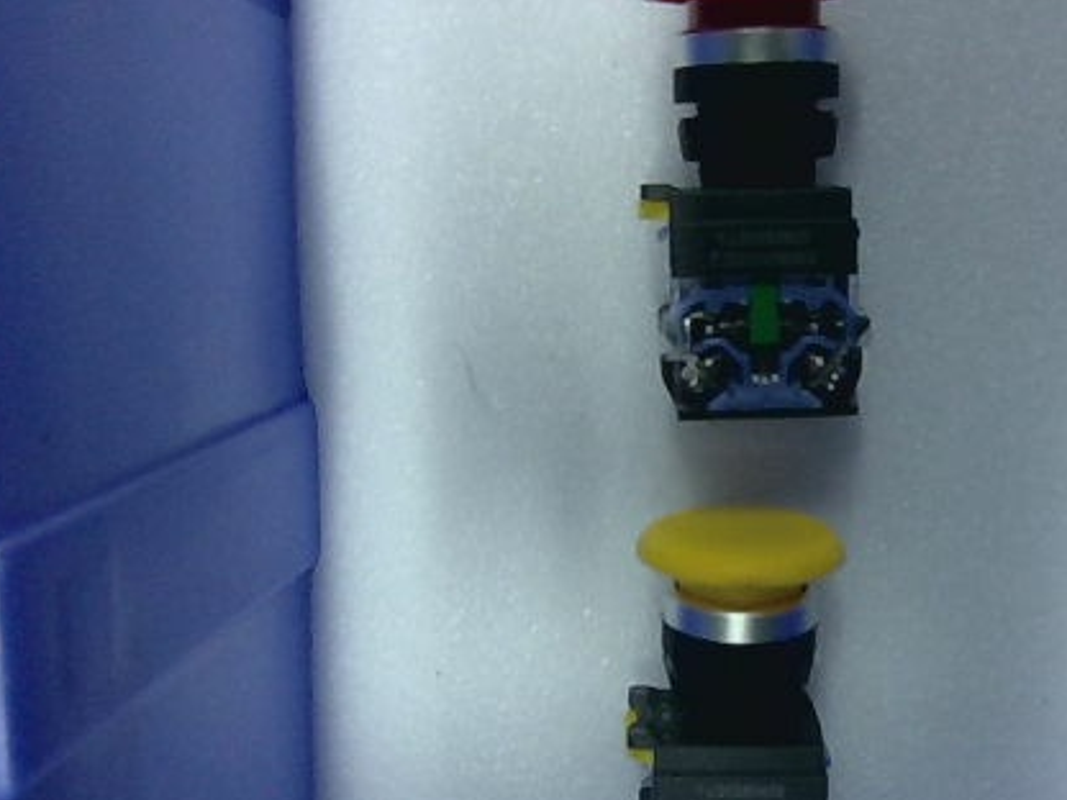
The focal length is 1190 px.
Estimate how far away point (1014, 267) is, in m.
0.232
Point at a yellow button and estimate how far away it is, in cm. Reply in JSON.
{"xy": [729, 557], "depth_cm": 21.0}
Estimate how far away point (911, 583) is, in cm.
24.2
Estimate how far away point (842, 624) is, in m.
0.244
